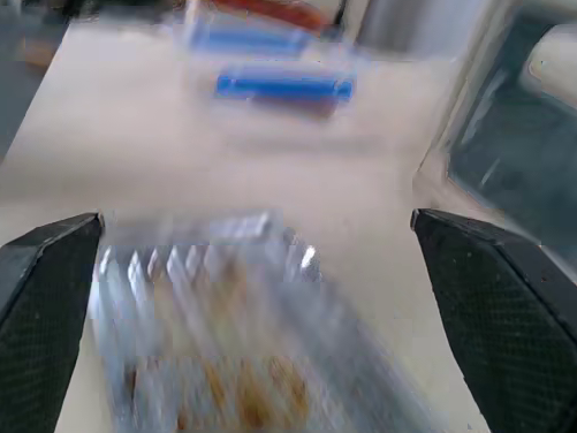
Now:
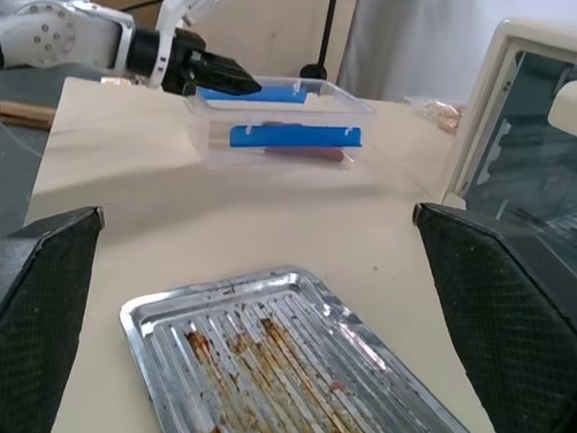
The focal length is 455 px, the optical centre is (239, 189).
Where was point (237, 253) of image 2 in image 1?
[210, 198]
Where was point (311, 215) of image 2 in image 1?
[293, 167]
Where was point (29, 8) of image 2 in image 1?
moved
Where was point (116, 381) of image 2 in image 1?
hidden
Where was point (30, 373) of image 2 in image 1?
on the gripper
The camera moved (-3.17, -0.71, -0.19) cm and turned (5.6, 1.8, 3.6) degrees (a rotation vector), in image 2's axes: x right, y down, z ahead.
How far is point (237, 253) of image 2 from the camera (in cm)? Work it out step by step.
In image 1: (210, 198)
Lens distortion: small
Without the rotation = (210, 198) rotated by (-5.6, -1.8, -3.6) degrees = (197, 245)
Parallax in x = 197 − 237 = -40 px
Pixels from centre = 197 − 239 = -42 px
Depth = (focal length × move right − pixels from centre × move ahead) ÷ parallax = (455 × (-3.17) − (-42) × (-0.19)) ÷ (-40) = (-1442.35 − 7.98) ÷ (-40) = -1450.33 ÷ (-40) = 36.3 cm
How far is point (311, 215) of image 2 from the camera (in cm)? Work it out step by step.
In image 1: (293, 167)
Lens distortion: small
Without the rotation = (293, 167) rotated by (-5.6, -1.8, -3.6) degrees = (278, 209)
Parallax in x = 278 − 311 = -33 px
Pixels from centre = 278 − 239 = 39 px
Depth = (focal length × move right − pixels from centre × move ahead) ÷ parallax = (455 × (-3.17) − 39 × (-0.19)) ÷ (-33) = (-1442.35 − (-7.41)) ÷ (-33) = -1434.94 ÷ (-33) = 43.5 cm
